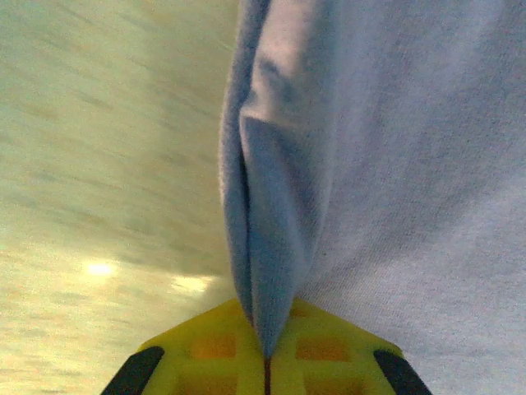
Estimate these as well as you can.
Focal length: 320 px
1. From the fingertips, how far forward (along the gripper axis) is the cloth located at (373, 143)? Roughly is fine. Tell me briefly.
2 cm from the fingertips.
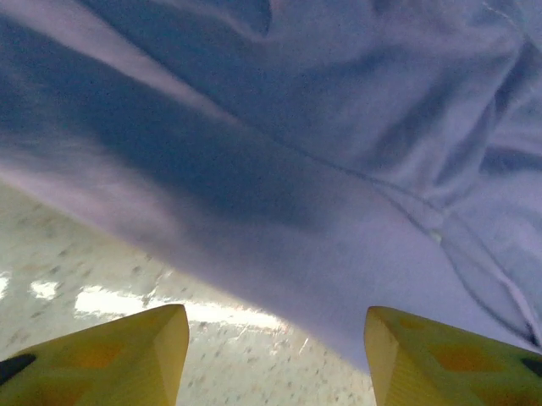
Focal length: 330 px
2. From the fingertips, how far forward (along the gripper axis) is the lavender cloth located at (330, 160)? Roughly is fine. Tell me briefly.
6 cm from the fingertips.
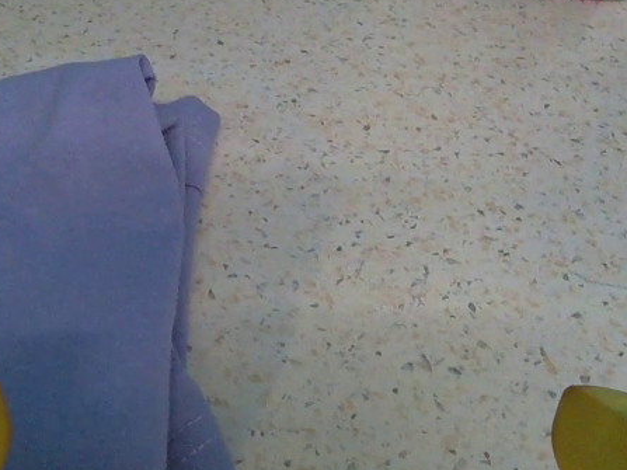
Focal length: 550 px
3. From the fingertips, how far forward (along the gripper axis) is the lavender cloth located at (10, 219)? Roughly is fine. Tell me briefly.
9 cm from the fingertips.
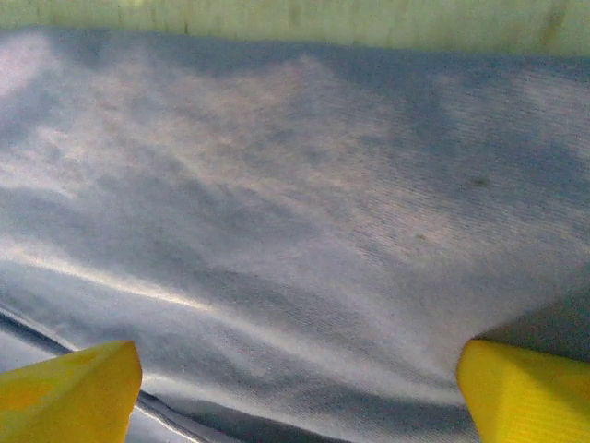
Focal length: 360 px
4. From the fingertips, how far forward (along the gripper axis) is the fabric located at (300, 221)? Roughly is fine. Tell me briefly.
2 cm from the fingertips.
